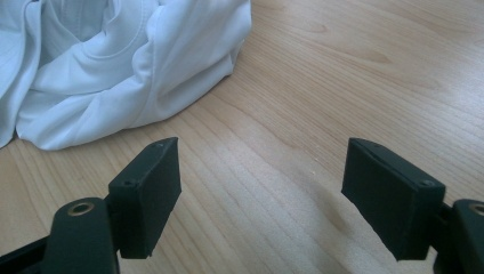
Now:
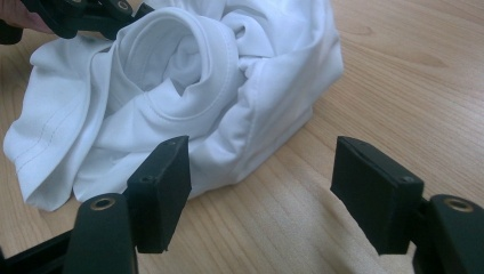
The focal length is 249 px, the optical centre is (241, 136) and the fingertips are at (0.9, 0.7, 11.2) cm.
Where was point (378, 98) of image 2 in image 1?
[328, 92]
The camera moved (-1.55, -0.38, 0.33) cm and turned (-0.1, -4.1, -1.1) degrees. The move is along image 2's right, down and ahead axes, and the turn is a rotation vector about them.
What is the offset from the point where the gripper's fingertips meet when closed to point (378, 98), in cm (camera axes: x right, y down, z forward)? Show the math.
In image 1: (328, 92)
Lens distortion: small
Corrected for the turn = (328, 92) rotated by (0.1, 4.1, 1.1) degrees = (349, 92)
Parallax in x = 349 - 378 = -29 px
Pixels from centre = 349 - 241 = 108 px
Depth = (focal length * move right - pixels from centre * move ahead) / parallax = (249 * (-1.55) - 108 * 0.33) / (-29) = (-385.95 - 35.64) / (-29) = -421.59 / (-29) = 14.5 cm
Right of the camera = (x - centre x) * depth / focal length = (378 - 241) * 14.5 / 249 = 8.0 cm
Down from the camera = (y - centre y) * depth / focal length = (98 - 136) * 14.5 / 249 = -2.2 cm
Offset = (right, down, depth) - fingertips = (8.0, -2.2, 14.5) - (0.9, 0.7, 11.2) = (7.1, -2.9, 3.3) cm
Between the fingers? no
